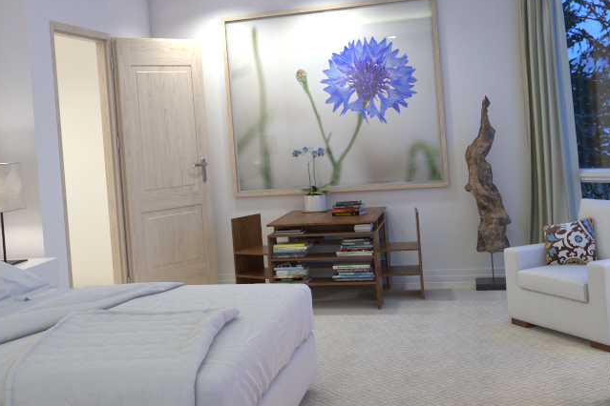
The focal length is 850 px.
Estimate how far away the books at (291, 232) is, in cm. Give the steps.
Endpoints: (274, 233), (305, 231)
Actual size ~ 21.9 cm
Size in pixels = sqrt((305 - 274)**2 + (233 - 231)**2) = 31 px
Distance from the camera = focal length * actual size / size in pixels = 850 * 21.9 / 31 = 600.5 cm
